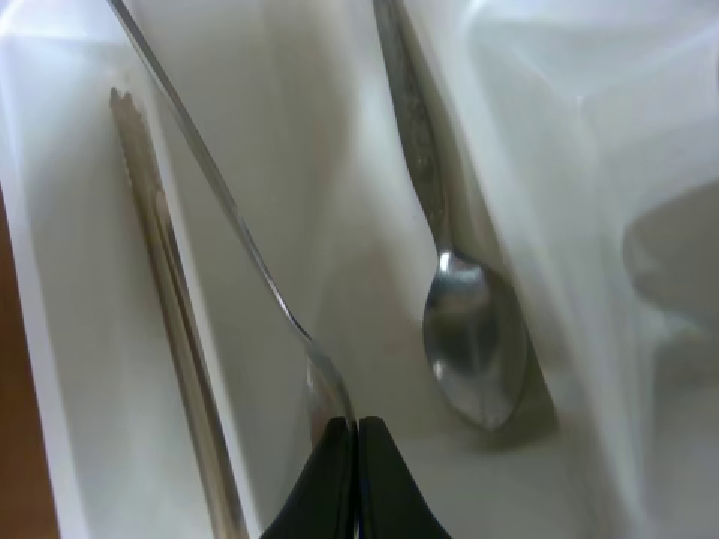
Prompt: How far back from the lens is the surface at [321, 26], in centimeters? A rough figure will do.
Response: About 16 cm.

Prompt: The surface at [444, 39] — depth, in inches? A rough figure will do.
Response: About 5 in.

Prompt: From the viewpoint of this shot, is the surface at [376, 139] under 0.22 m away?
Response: Yes.

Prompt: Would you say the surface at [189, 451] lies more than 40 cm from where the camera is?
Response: No.

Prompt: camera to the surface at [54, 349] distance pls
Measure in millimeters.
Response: About 168 mm.

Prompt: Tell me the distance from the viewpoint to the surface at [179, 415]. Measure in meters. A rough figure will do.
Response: About 0.19 m.

